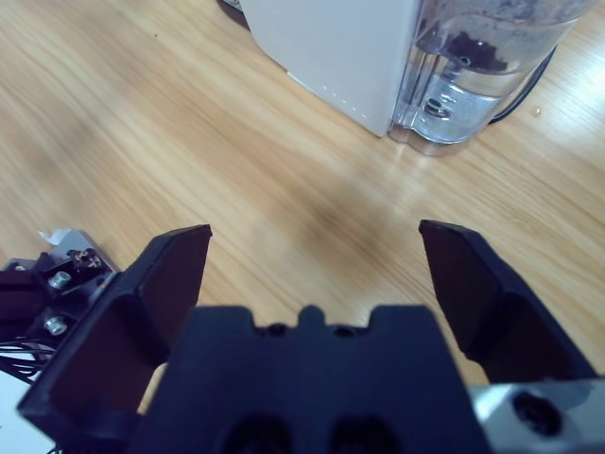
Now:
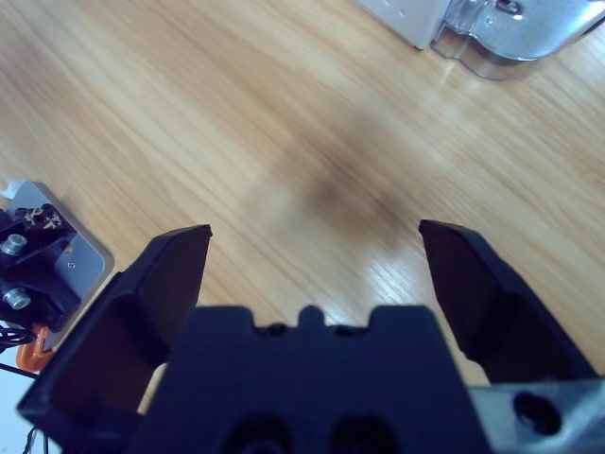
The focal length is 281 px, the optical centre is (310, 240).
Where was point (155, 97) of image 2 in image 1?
[186, 169]
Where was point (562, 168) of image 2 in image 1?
[492, 216]
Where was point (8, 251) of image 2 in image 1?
[54, 285]
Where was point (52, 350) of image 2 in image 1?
hidden
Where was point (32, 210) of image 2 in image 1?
[80, 252]
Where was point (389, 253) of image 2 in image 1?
[371, 287]
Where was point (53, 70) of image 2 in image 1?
[104, 146]
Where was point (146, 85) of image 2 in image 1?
[180, 160]
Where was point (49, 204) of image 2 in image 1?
[91, 248]
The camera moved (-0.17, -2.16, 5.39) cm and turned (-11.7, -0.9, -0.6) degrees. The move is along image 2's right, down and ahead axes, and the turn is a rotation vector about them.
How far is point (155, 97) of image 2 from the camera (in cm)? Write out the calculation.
In image 1: (186, 169)
Lens distortion: small
With the camera's turn undone = (186, 169) rotated by (11.7, 0.9, 0.6) degrees = (183, 103)
Disparity in x = 183 - 155 = 28 px
Pixels from centre = 183 - 310 = -127 px
Depth = (focal length * move right - pixels from centre * move ahead) / disparity = (281 * (-0.17) - (-127) * 5.39) / 28 = (-47.77 - (-684.53)) / 28 = 636.76 / 28 = 22.7 cm
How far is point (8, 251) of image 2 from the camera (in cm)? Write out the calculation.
In image 1: (54, 285)
Lens distortion: too large to triangulate
Depth ~ 20.2 cm
